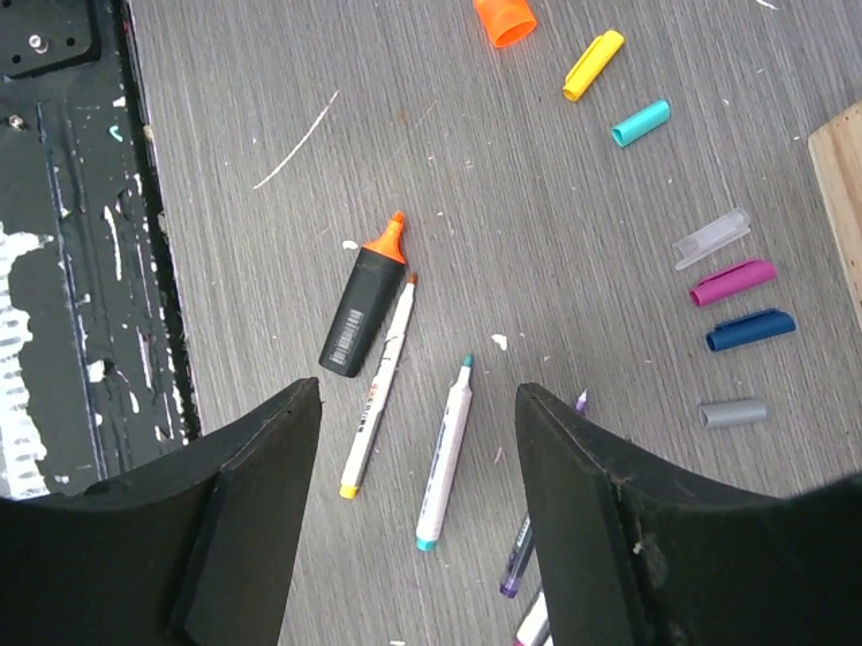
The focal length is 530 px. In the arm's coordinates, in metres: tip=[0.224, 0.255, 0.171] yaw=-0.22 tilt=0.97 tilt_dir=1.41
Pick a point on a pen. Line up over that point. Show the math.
Pen: at (372, 411)
Going straight down, the gripper lands at: (446, 385)
Offset right in the picture: about -0.042 m
Offset up in the picture: about -0.014 m
Picture right, in the arm's axes = (cos(yaw), sin(yaw)) = (cos(-0.22), sin(-0.22)) = (0.976, -0.218)
Picture up, in the arm's axes = (-sin(yaw), cos(yaw)) = (0.218, 0.976)
Move = offset right * picture right + offset up * picture up = -0.042 * (0.976, -0.218) + (-0.014) * (0.218, 0.976) = (-0.044, -0.005) m
Target = tip + move = (0.224, 0.255) + (-0.044, -0.005) = (0.180, 0.250) m
Length of the move = sqrt((-0.044)^2 + (-0.005)^2) = 0.044 m
Already lined up (within 0.02 m)? 0.044 >= 0.02, so no
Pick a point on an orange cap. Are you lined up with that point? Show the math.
Orange cap: at (516, 23)
Going straight down, the gripper lands at: (446, 385)
Offset right in the picture: about 0.042 m
Offset up in the picture: about 0.204 m
Picture right, in the arm's axes = (cos(yaw), sin(yaw)) = (cos(-0.22), sin(-0.22)) = (0.976, -0.218)
Picture up, in the arm's axes = (-sin(yaw), cos(yaw)) = (0.218, 0.976)
Move = offset right * picture right + offset up * picture up = 0.042 * (0.976, -0.218) + 0.204 * (0.218, 0.976) = (0.085, 0.190) m
Target = tip + move = (0.224, 0.255) + (0.085, 0.190) = (0.309, 0.445) m
Length of the move = sqrt(0.085^2 + 0.190^2) = 0.208 m
Lined up (within 0.02 m)? 0.208 >= 0.02, so no
